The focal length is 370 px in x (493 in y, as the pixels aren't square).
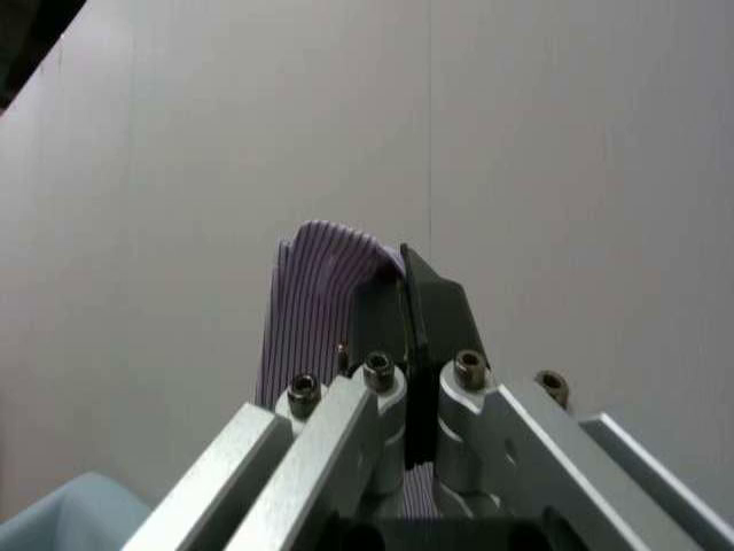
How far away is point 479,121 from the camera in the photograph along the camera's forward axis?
0.486 meters

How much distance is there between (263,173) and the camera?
2.430ft

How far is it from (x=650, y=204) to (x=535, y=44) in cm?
19.7

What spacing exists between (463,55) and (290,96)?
34.5 centimetres

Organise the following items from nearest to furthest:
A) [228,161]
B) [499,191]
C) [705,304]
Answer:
1. [705,304]
2. [499,191]
3. [228,161]

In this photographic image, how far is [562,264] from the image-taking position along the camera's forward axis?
40.8cm

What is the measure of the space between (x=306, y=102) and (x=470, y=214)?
1.198ft

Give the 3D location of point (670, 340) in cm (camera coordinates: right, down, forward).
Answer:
(28.8, 4.4, 34.6)

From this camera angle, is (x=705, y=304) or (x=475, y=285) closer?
(x=705, y=304)

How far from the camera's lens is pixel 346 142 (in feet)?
2.030

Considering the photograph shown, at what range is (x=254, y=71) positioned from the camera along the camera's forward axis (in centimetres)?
78.7

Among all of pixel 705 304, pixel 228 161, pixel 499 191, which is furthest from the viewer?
pixel 228 161

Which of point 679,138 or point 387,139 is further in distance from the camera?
point 387,139

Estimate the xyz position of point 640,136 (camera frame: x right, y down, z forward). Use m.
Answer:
(0.286, -0.109, 0.381)

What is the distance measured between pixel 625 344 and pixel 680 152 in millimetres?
150

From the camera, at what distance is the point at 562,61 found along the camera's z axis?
1.424 feet

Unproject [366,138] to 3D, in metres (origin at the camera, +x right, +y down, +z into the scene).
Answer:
(0.004, -0.167, 0.596)

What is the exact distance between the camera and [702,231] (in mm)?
341

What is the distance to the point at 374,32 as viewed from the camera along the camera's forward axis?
2.010 ft

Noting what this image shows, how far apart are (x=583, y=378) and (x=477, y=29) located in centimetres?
35.8

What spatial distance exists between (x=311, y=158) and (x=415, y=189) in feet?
0.732

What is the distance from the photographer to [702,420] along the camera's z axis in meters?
0.330
